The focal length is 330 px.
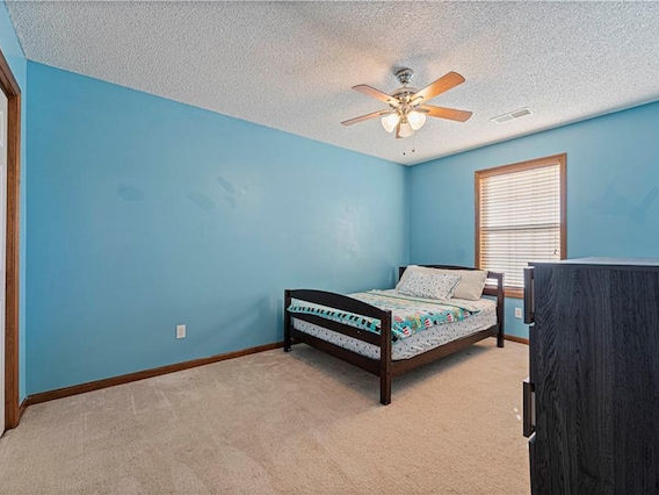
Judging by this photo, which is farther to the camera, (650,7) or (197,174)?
(197,174)

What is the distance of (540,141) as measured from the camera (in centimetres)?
369

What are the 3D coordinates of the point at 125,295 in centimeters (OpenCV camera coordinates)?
(-171, 41, 280)

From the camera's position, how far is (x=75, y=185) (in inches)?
102

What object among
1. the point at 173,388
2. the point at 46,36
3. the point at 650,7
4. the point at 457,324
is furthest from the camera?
the point at 457,324

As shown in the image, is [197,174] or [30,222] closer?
[30,222]

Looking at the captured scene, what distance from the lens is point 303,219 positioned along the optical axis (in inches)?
155

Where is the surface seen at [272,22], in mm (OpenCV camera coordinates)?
(-342, -1352, 1971)

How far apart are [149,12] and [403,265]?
4.22 meters

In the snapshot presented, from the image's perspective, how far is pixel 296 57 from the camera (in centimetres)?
231

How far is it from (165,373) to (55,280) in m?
1.15

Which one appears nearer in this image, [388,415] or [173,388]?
[388,415]

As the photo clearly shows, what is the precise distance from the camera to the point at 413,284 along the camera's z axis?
4.11 m

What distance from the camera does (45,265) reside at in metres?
2.47

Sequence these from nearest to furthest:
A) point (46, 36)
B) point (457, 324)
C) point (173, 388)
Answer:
point (46, 36), point (173, 388), point (457, 324)

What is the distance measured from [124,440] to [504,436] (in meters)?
2.28

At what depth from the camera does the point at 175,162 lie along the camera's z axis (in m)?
3.04

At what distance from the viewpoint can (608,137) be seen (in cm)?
316

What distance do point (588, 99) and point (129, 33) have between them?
3.67 metres

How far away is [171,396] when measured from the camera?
8.27 feet

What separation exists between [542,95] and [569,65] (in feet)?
1.64

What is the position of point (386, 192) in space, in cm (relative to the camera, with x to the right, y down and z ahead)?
(88, -84, 491)

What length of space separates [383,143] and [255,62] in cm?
216
